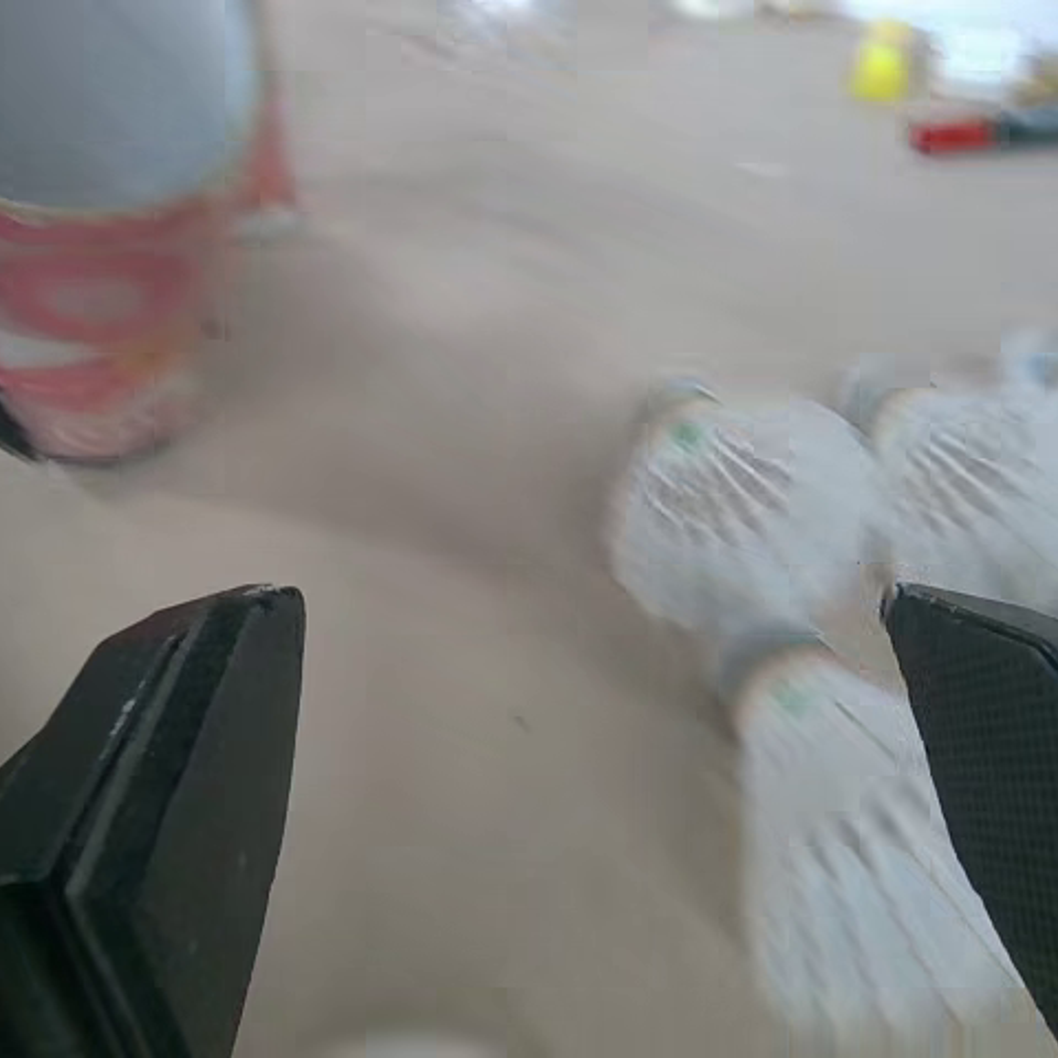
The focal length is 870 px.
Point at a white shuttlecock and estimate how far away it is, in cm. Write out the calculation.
Position in the image: (743, 512)
Endpoints: (625, 471), (866, 556)
Apparent size = √((866 - 625)² + (556 - 471)²) = 256 px
True size ≈ 6.4 cm
Depth = focal length × true size / apparent size = 870 × 6.4 / 256 = 21.8 cm
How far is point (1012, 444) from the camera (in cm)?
20.1
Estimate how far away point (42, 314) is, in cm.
17.3
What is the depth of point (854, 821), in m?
0.159
